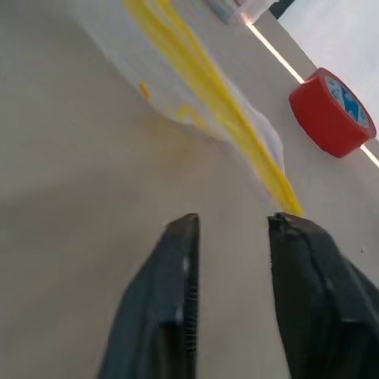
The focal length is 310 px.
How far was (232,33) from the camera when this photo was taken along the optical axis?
0.381 meters

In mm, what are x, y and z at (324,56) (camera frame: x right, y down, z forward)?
(307, -302, 681)

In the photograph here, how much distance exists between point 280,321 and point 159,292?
39 mm

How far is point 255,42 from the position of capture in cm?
41.5

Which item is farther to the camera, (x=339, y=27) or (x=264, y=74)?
(x=339, y=27)

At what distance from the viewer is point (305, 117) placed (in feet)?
1.188

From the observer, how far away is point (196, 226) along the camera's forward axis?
0.282 feet

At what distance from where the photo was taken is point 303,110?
0.364m

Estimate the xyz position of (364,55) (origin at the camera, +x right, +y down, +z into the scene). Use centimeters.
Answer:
(37.3, -28.5, 63.2)

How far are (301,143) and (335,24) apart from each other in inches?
18.85

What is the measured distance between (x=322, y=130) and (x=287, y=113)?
0.148 ft

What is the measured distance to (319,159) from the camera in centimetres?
34.4

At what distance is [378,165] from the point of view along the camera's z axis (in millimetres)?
467

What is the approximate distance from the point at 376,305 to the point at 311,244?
0.056ft

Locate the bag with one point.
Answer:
[194, 87]

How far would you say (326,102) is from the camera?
0.347m

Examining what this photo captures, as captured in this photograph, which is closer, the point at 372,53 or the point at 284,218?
the point at 284,218

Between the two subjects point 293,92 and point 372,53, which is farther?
point 372,53
